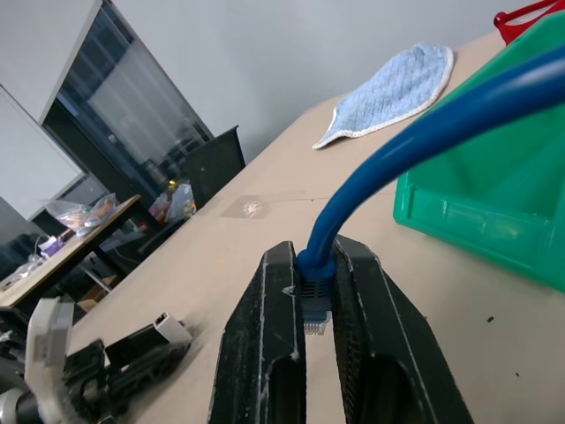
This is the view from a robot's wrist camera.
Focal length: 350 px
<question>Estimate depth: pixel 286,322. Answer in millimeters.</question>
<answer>62 millimeters, roughly.</answer>
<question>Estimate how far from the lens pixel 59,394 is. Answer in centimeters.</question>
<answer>The depth is 25.5 centimeters.</answer>
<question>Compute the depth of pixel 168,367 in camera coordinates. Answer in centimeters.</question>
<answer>Somewhere near 31.0 centimeters.</answer>
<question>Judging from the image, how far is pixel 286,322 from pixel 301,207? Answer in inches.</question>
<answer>~14.8 inches</answer>
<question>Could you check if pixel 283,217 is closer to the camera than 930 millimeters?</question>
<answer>Yes.</answer>
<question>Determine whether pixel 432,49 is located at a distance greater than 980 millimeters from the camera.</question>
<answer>No.</answer>
